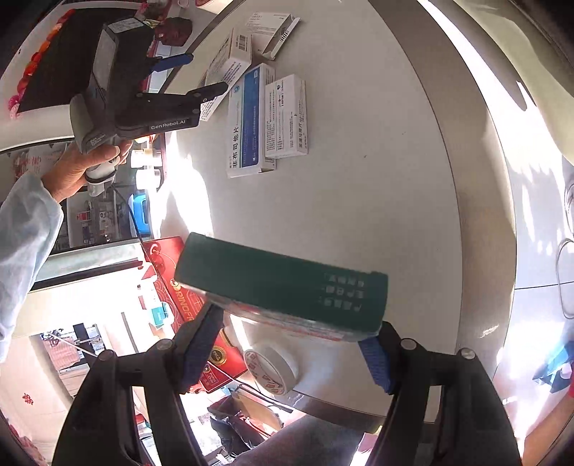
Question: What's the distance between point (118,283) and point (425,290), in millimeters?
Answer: 1653

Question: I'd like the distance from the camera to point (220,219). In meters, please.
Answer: 0.330

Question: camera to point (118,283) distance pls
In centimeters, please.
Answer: 119.0

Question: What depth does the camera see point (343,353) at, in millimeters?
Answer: 220

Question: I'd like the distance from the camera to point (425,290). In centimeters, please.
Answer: 15.5

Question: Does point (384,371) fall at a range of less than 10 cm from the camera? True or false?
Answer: True.

